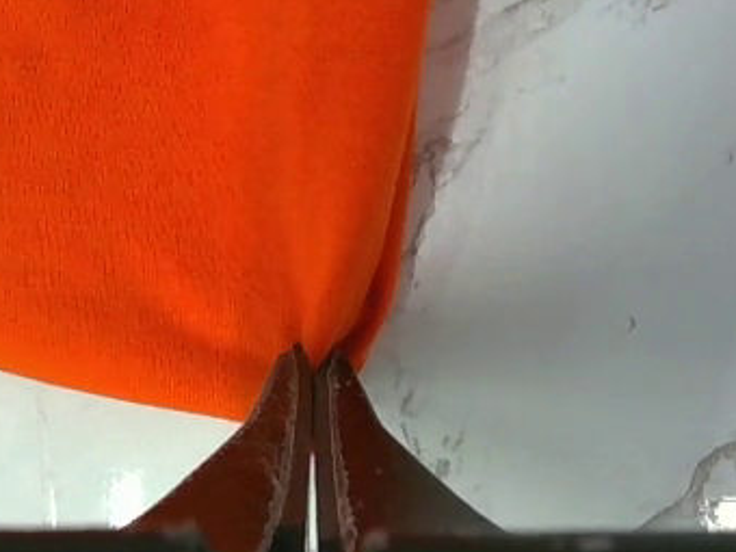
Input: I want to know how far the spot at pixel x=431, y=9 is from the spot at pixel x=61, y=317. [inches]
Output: 3.4 inches
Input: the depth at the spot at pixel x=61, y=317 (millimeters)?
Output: 155 millimeters
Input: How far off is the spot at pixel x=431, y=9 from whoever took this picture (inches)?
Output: 5.1 inches
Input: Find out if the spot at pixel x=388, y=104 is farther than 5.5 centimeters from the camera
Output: Yes
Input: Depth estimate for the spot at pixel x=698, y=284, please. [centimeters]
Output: 12.7 centimeters
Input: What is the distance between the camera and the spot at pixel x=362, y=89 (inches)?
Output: 5.0 inches
